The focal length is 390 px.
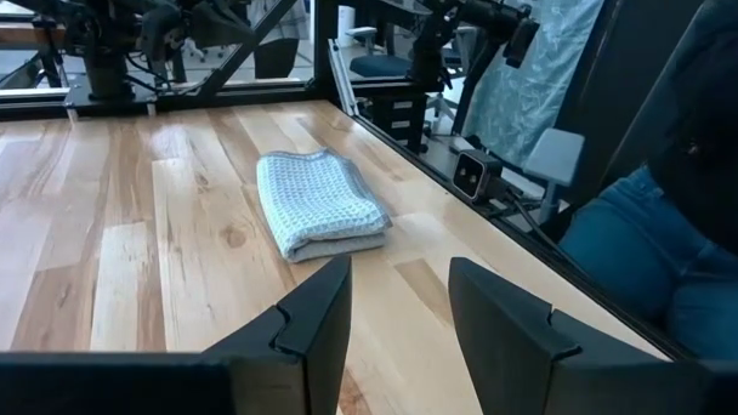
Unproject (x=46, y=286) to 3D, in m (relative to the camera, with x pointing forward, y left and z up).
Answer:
(0.305, 0.255, -0.063)

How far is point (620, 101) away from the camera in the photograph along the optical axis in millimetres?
2101

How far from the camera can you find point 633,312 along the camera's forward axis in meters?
0.335

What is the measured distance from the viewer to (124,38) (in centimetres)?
59.2

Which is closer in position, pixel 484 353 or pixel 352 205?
pixel 484 353

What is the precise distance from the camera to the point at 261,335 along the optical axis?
0.063 m

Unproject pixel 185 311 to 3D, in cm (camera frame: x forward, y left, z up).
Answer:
(29.8, 14.1, -8.0)

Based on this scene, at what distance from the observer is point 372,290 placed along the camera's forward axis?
0.336m

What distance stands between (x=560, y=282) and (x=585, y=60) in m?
2.356

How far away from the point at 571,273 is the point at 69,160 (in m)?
0.606

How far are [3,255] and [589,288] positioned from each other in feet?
1.690

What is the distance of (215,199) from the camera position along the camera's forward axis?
1.446ft

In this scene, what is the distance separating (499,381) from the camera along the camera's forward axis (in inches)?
2.99

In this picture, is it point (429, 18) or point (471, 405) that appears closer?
point (471, 405)

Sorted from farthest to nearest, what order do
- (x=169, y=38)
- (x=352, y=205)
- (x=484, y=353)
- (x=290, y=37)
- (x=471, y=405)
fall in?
(x=290, y=37) > (x=169, y=38) > (x=352, y=205) > (x=471, y=405) > (x=484, y=353)

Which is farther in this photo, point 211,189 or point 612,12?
point 612,12

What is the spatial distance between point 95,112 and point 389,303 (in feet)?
1.977

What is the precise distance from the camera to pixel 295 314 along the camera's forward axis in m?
0.071

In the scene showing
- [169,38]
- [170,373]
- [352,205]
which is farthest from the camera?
[169,38]

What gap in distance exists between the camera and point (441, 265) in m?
0.374

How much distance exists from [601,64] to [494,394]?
2.581 m

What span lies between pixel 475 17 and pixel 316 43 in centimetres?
38.3

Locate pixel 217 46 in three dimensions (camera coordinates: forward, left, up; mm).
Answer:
(566, 218, 231)
